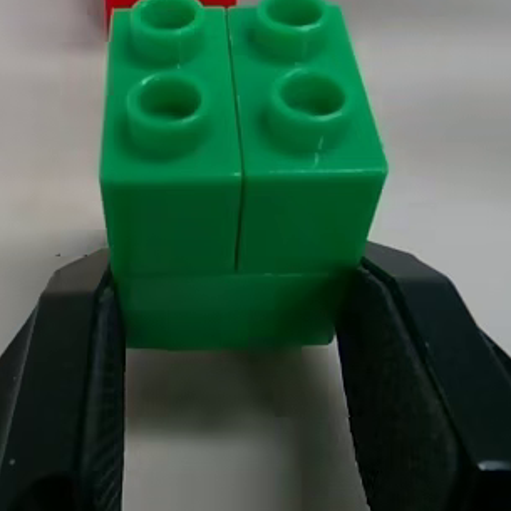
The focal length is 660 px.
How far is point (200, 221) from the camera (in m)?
0.081
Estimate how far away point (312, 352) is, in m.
0.093
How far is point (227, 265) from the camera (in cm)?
8.7
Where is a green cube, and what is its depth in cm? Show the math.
Position in the image: (314, 158)
Opposite edges: (239, 134), (375, 128)
Span in pixels = √((375 − 239)² + (134 − 128)²) = 136 px
Real span ≈ 1.6 cm
Distance from the camera = focal length × real span ÷ span in pixels = 660 × 1.6 ÷ 136 = 7.8 cm
